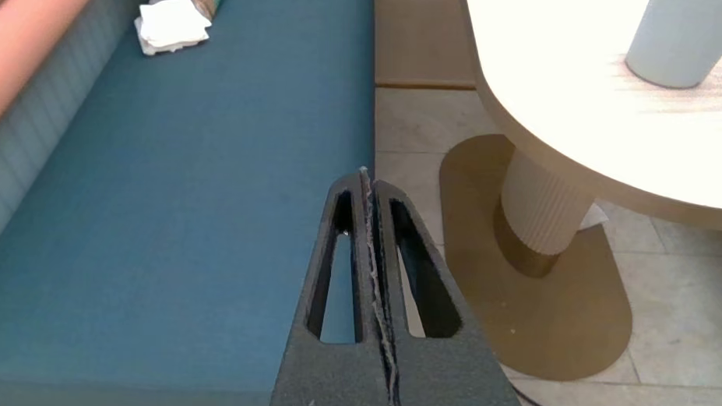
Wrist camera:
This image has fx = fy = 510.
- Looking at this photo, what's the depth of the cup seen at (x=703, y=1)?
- 380 millimetres from the camera.
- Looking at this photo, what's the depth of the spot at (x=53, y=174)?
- 756 millimetres from the camera.
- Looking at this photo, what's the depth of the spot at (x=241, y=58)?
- 981 millimetres from the camera.
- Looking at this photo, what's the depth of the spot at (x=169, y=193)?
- 736 millimetres from the camera.
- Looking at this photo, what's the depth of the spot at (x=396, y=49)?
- 1654 millimetres from the camera.
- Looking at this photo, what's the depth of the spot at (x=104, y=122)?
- 841 millimetres from the camera.
